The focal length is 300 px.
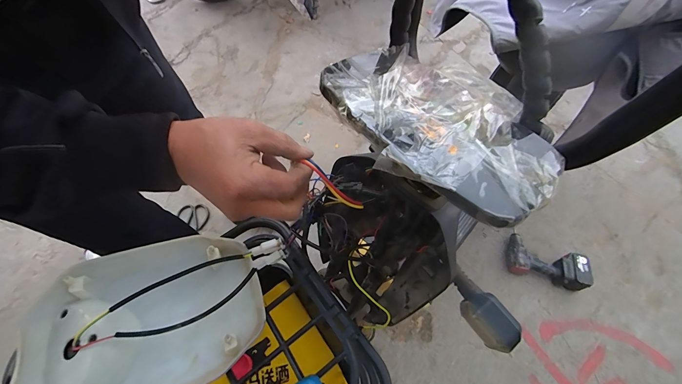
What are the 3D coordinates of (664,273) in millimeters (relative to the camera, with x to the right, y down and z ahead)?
(1154, 292, 1075)

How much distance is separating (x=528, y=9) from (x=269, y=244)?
1.015ft

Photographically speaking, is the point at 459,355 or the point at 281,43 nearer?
the point at 459,355

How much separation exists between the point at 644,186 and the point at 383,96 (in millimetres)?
1625

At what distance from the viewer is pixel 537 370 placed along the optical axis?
0.899 metres

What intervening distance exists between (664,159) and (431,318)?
4.216ft

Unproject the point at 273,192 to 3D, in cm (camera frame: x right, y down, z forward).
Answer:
(-5.6, 0.0, 24.9)

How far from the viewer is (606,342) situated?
0.938 m

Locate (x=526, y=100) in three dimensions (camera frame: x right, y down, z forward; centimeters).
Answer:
(12.0, -5.9, 19.6)

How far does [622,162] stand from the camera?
49.15 inches

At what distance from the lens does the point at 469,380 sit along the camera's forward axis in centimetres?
87.0

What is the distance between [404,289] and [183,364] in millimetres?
266

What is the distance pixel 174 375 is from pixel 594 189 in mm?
1508

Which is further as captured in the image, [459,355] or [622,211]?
[622,211]

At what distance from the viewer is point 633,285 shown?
1.047 m

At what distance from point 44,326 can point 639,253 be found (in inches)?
63.67

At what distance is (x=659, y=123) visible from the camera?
0.171 m

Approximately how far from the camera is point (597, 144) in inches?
7.69

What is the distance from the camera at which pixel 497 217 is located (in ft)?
0.497

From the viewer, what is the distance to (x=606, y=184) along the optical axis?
1.225 m

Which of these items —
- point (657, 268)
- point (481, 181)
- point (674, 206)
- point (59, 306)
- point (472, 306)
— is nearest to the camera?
point (481, 181)

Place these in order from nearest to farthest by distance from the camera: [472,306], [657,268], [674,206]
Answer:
[472,306]
[657,268]
[674,206]

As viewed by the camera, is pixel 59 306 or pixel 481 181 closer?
pixel 481 181
